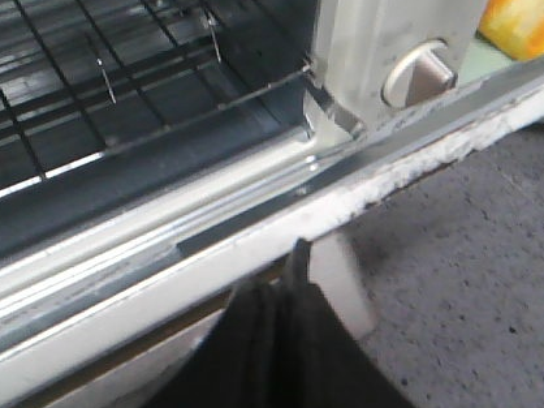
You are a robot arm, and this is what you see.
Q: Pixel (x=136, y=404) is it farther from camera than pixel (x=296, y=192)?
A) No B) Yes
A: B
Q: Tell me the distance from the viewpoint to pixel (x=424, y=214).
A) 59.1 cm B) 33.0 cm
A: B
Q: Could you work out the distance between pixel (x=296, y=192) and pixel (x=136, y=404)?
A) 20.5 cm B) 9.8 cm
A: B
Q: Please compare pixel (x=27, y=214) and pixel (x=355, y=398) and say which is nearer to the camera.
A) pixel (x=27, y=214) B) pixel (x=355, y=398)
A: B
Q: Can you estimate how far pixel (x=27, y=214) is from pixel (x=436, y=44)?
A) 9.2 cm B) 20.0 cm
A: B
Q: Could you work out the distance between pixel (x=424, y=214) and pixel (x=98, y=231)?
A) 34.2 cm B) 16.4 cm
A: B
